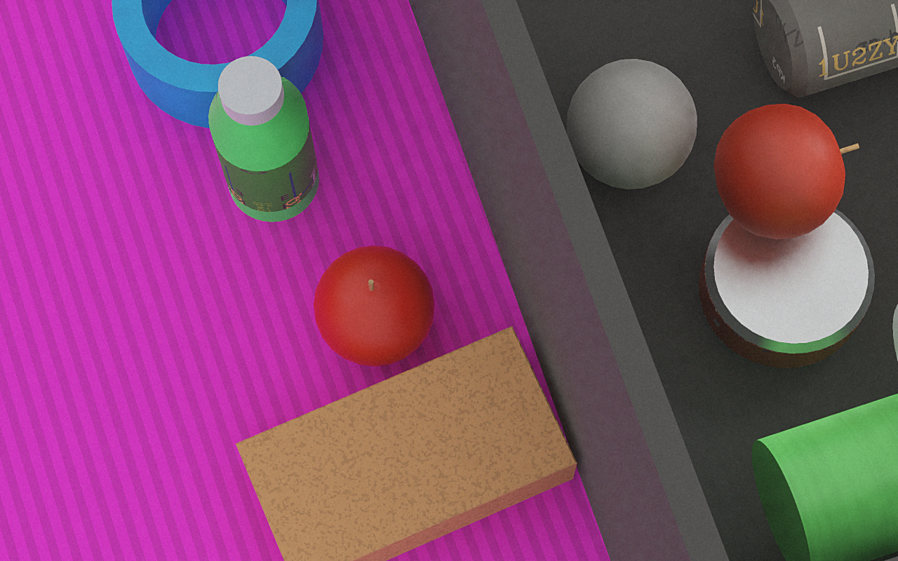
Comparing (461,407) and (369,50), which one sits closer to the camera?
(461,407)

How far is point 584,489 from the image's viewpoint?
3.139 feet

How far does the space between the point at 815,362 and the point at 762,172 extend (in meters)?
0.12

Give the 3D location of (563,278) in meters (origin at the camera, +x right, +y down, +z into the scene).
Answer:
(0.049, -0.001, 0.814)

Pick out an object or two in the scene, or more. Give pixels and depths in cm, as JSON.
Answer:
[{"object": "ball", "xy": [631, 123], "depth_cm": 94.8}, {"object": "bottle", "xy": [264, 140], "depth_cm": 91.5}]

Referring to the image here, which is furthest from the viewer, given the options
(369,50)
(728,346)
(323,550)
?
(369,50)

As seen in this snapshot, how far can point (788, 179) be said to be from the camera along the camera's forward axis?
902 millimetres

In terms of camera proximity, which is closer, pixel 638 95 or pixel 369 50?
pixel 638 95

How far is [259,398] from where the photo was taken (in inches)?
38.30

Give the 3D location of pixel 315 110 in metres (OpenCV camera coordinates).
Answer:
(-0.072, -0.091, 1.024)

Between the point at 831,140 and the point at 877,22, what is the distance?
0.299 ft

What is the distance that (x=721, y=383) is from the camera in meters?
0.97

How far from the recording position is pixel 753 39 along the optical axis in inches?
40.63

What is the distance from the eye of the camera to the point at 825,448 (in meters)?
0.86

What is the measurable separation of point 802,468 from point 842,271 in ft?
0.46

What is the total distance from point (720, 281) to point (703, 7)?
17.3 cm

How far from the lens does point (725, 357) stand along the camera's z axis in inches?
38.39

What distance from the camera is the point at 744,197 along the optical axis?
2.996 ft
